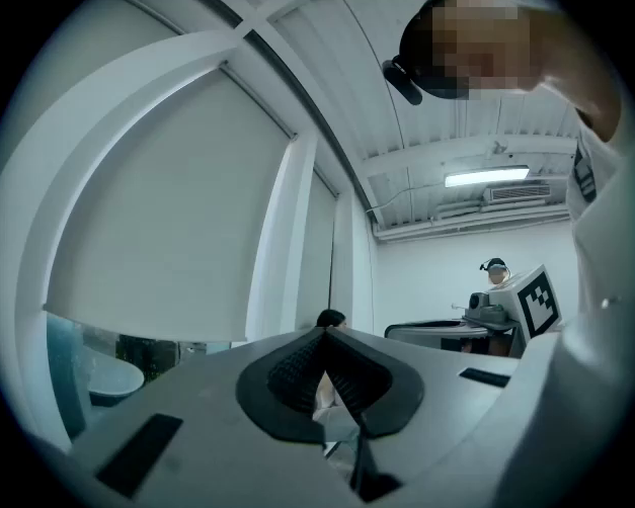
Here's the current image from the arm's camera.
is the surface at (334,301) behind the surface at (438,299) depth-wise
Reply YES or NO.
NO
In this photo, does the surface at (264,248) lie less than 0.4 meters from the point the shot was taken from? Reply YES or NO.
NO
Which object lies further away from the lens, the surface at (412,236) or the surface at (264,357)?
The surface at (412,236)
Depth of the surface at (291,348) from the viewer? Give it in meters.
Approx. 0.08 meters
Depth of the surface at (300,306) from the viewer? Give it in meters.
Approx. 0.96 meters
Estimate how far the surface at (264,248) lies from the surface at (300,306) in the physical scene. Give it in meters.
Approx. 0.45 meters
